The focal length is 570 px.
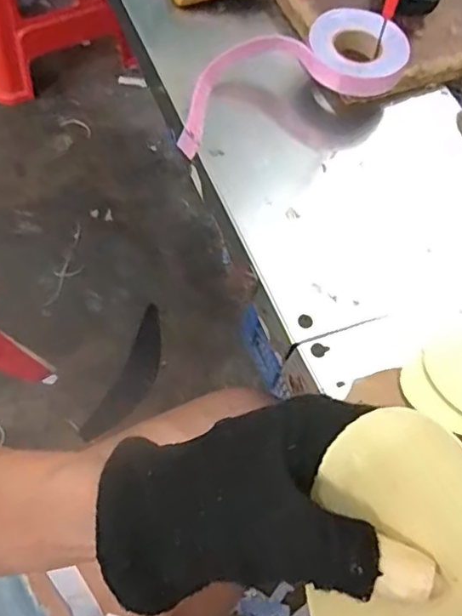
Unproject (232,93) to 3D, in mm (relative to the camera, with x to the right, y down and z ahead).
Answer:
(1, -180, 483)

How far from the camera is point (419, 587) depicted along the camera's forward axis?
17.4 cm

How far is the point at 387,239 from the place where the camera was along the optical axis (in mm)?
431

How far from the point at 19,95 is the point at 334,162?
116.9cm

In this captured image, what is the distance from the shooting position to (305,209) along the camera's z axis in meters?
0.438

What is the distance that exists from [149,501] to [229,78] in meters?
0.389

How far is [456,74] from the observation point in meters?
0.504

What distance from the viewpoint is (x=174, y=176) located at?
1.357 meters

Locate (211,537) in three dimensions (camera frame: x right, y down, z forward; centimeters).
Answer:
(-0.7, 7.7, 19.1)

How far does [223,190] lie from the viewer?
44.5 cm

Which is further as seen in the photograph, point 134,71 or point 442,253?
point 134,71

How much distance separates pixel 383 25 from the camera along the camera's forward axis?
464 millimetres

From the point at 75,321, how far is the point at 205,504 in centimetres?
102.3

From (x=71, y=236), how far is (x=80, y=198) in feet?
0.328

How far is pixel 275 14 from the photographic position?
0.536 m

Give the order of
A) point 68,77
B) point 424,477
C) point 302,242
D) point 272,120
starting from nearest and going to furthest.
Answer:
point 424,477
point 302,242
point 272,120
point 68,77

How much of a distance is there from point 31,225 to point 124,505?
45.27 inches

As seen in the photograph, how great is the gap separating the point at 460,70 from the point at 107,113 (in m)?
1.051

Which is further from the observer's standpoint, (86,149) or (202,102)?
(86,149)

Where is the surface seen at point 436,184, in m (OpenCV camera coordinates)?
(0.166, -0.100, 0.465)

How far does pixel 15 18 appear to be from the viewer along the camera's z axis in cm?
127.0

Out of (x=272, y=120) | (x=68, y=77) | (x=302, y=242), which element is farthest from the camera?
(x=68, y=77)

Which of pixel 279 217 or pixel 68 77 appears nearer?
pixel 279 217
